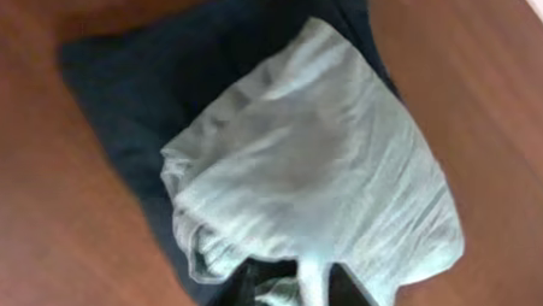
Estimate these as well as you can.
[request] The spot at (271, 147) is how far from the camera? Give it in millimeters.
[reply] Roughly 267 millimeters from the viewpoint.
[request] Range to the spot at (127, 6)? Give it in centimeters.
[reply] I'd say 32.7 centimeters.
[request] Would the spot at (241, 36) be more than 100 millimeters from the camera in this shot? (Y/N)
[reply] Y
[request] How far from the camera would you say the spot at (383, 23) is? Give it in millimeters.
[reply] It's roughly 392 millimeters from the lens.
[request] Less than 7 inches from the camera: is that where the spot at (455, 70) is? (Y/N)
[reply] N
